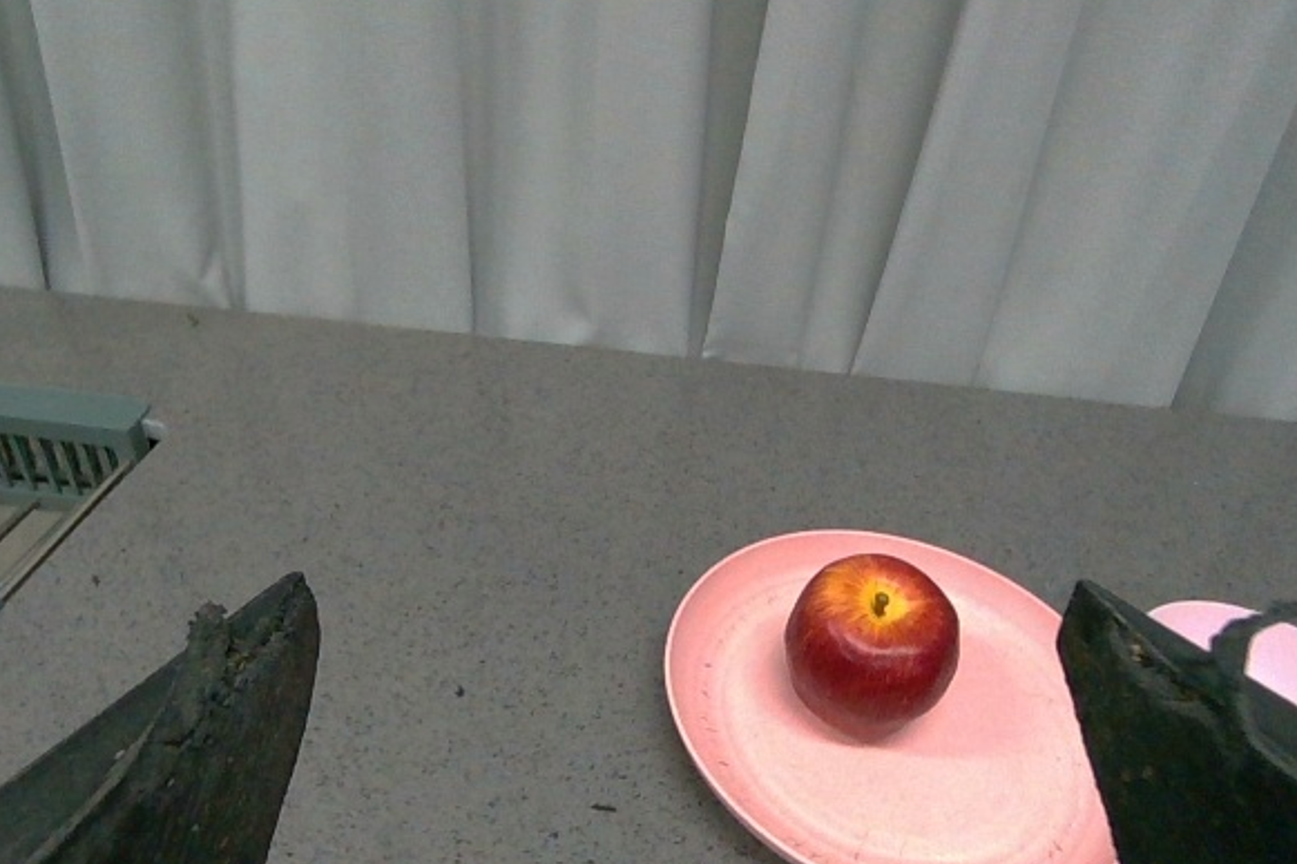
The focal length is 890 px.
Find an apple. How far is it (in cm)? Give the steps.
Position in the image: (871, 632)
Edges: (807, 707), (933, 580)
Apparent size = √((933 - 807)² + (707 - 580)²) = 179 px
Actual size ≈ 8.4 cm
Distance = focal length · actual size / apparent size = 890 · 8.4 / 179 = 41.8 cm
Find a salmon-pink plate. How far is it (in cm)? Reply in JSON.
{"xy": [969, 820], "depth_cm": 39.7}
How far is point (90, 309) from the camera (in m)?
0.785
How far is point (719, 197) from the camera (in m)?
0.702
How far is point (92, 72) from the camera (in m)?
0.692
